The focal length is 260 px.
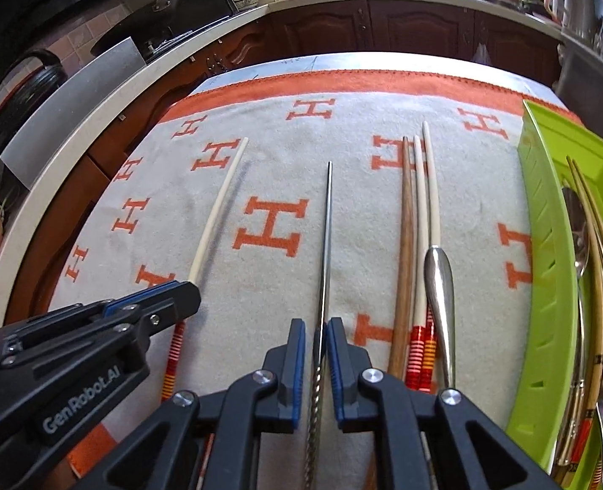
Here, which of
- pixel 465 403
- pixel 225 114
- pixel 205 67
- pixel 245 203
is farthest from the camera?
pixel 205 67

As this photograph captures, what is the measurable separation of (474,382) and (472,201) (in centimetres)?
11.4

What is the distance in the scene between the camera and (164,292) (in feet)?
0.386

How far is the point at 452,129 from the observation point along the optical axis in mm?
185

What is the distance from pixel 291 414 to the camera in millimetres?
64

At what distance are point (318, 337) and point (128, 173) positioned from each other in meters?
0.333

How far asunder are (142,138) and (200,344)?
1.467 ft

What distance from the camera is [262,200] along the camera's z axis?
0.609 ft

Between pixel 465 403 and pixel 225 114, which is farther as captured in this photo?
pixel 225 114

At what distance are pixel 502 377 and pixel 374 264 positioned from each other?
0.097 m

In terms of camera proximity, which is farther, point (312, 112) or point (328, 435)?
point (312, 112)

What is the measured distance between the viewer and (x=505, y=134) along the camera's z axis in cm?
16.9

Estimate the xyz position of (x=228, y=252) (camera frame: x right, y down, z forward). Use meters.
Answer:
(-0.049, 0.005, 0.169)

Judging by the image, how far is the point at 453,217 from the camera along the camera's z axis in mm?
141

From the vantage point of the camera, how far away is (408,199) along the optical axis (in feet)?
0.499

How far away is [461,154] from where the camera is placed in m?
0.167

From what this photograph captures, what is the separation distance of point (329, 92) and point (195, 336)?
10.81 inches

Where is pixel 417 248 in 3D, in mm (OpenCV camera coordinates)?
(65, 1, 134)

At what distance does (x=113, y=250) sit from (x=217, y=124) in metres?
0.186

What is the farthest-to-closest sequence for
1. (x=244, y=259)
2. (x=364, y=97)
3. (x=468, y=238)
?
(x=364, y=97) > (x=244, y=259) > (x=468, y=238)

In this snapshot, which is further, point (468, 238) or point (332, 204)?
point (332, 204)

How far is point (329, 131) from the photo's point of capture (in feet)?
0.700

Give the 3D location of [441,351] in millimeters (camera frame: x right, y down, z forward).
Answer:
(66, 50, 102)
